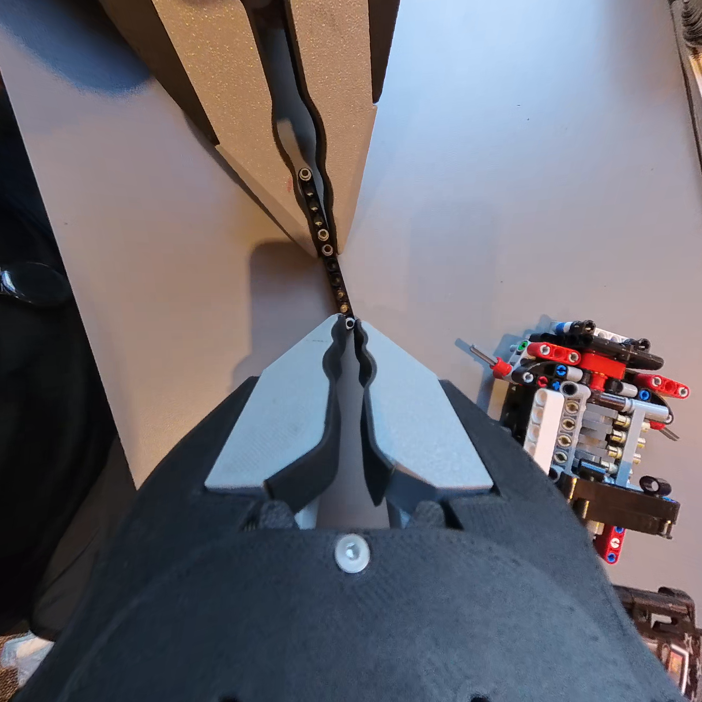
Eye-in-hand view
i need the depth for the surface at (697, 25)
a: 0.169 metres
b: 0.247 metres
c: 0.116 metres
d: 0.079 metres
a
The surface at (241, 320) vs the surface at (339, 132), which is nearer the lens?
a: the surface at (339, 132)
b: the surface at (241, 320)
a
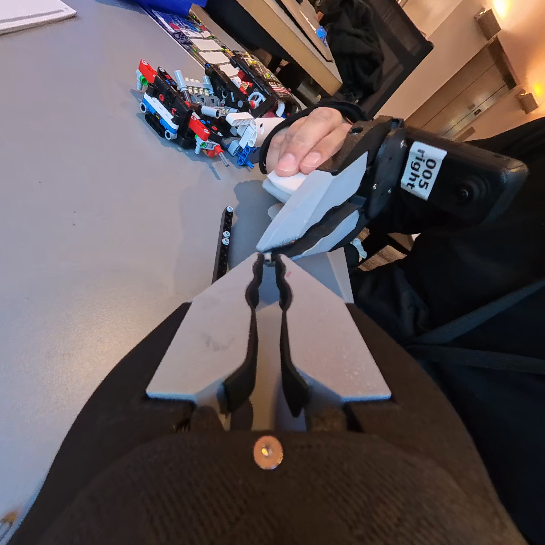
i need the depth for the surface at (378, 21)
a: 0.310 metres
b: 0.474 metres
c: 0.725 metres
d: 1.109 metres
d
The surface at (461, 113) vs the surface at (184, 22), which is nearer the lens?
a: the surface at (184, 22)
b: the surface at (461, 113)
a
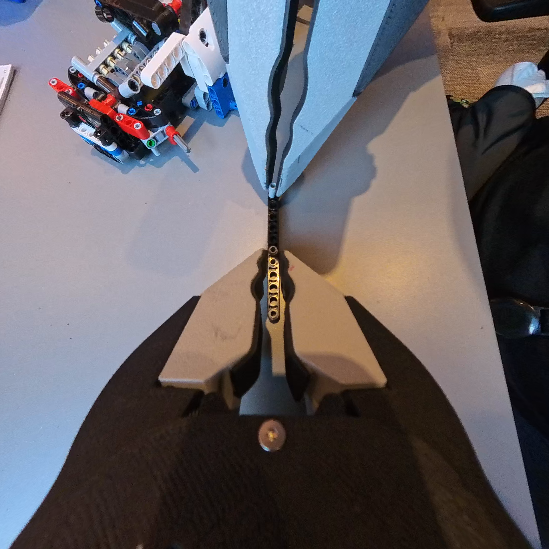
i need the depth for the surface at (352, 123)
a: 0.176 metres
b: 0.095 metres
a
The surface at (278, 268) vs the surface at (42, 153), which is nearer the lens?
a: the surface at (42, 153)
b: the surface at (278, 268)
b
